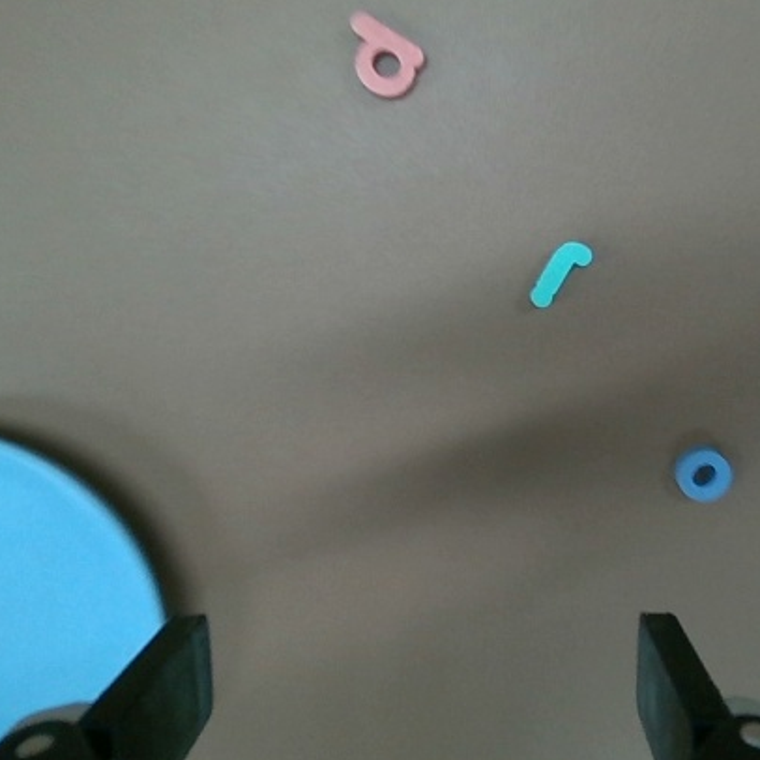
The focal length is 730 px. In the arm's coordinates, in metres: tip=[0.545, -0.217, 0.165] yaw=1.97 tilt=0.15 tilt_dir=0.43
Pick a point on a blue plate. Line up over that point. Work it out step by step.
Blue plate: pixel (14, 599)
Spot straight below the gripper: (446, 404)
Error right in the picture ≈ -0.207 m
Error up in the picture ≈ -0.090 m
Picture right, in the arm's axes = (cos(yaw), sin(yaw)) = (cos(1.97), sin(1.97)) = (-0.389, 0.921)
Picture up, in the arm's axes = (-sin(yaw), cos(yaw)) = (-0.921, -0.389)
Move = error right × picture right + error up × picture up = -0.207 × (-0.389, 0.921) + (-0.090) × (-0.921, -0.389) = (0.163, -0.156) m
Target = tip + move = (0.545, -0.217) + (0.163, -0.156) = (0.708, -0.373) m
Length of the move = √(0.163² + (-0.156)²) = 0.226 m
Lined up to begin with (within 0.02 m)? 0.226 ≥ 0.02, so no
